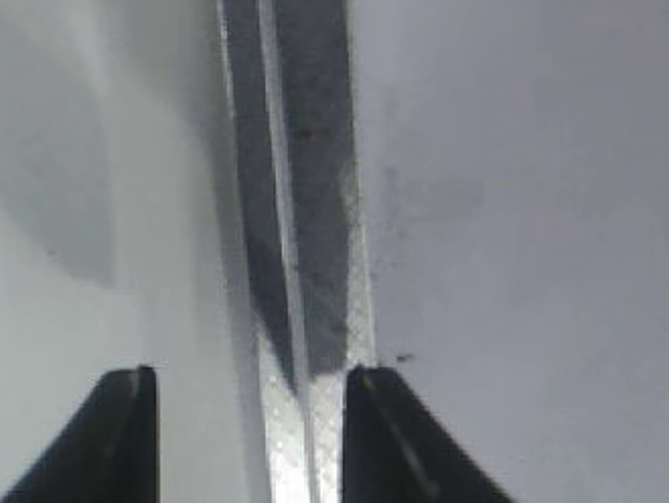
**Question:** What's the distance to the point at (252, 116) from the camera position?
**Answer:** 0.134 m

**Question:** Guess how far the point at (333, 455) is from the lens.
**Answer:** 0.151 m

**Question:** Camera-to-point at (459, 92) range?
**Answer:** 0.138 m

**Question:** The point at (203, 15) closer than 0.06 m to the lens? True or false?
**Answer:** False

